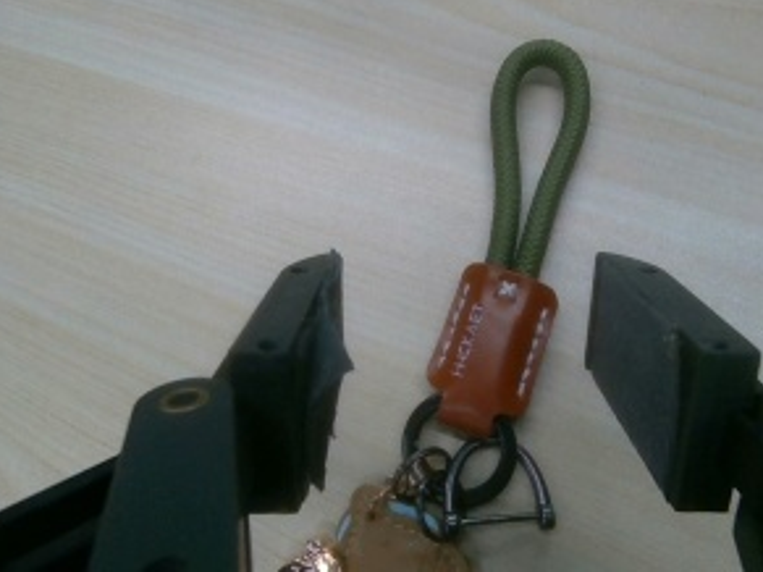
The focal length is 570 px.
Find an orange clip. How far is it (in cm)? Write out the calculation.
Location: (483, 366)
Endpoints: (461, 429), (520, 275)
Size in pixels = sqrt((520 - 461)^2 + (429 - 275)^2) = 165 px
Real size: about 4.0 cm
Depth = focal length * real size / size in pixels = 570 * 4.0 / 165 = 13.8 cm
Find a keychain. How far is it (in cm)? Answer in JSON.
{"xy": [407, 518], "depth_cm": 13.5}
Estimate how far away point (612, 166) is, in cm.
15.2
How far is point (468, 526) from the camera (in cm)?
13.4
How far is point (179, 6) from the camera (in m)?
0.197
